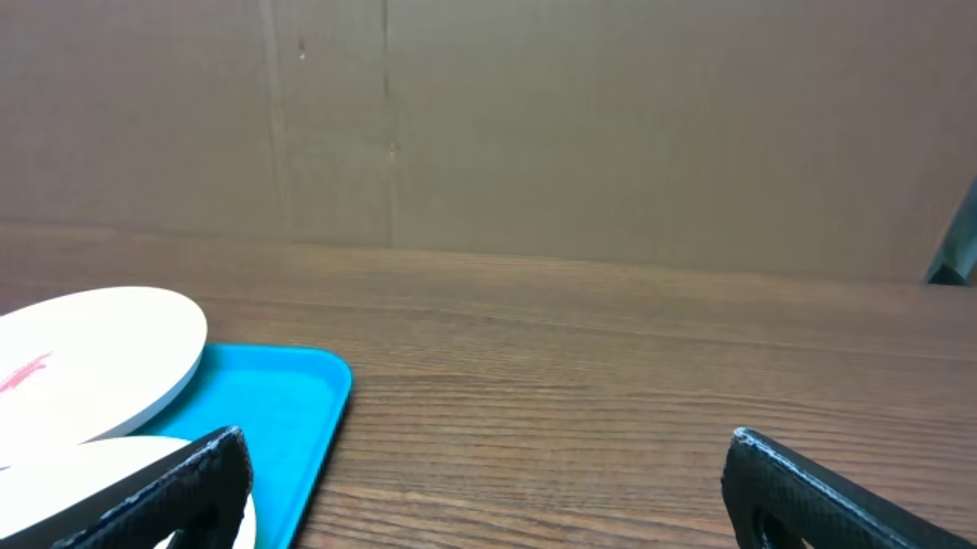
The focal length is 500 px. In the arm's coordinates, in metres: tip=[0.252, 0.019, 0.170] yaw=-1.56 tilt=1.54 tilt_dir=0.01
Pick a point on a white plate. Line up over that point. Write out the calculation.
White plate: pixel (99, 345)
Going straight down, the gripper lands: below the picture
Error right in the picture ≈ -0.312 m
Error up in the picture ≈ 0.259 m
Picture right, in the arm's axes = (cos(yaw), sin(yaw)) = (cos(-1.56), sin(-1.56)) = (0.011, -1.000)
Picture up, in the arm's axes = (-sin(yaw), cos(yaw)) = (1.000, 0.011)
Move = error right × picture right + error up × picture up = -0.312 × (0.011, -1.000) + 0.259 × (1.000, 0.011) = (0.256, 0.315) m
Target = tip + move = (0.252, 0.019) + (0.256, 0.315) = (0.508, 0.334) m
Distance to move = √(0.256² + 0.315²) = 0.406 m
Already lined up (within 0.02 m)? 0.406 ≥ 0.02, so no
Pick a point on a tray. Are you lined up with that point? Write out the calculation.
Tray: pixel (269, 389)
Going straight down, the gripper lands: below the picture
Error right in the picture ≈ -0.162 m
Error up in the picture ≈ 0.229 m
Picture right, in the arm's axes = (cos(yaw), sin(yaw)) = (cos(-1.56), sin(-1.56)) = (0.011, -1.000)
Picture up, in the arm's axes = (-sin(yaw), cos(yaw)) = (1.000, 0.011)
Move = error right × picture right + error up × picture up = -0.162 × (0.011, -1.000) + 0.229 × (1.000, 0.011) = (0.227, 0.165) m
Target = tip + move = (0.252, 0.019) + (0.227, 0.165) = (0.479, 0.184) m
Distance to move = √(0.227² + 0.165²) = 0.281 m
Lined up (within 0.02 m)? 0.281 ≥ 0.02, so no
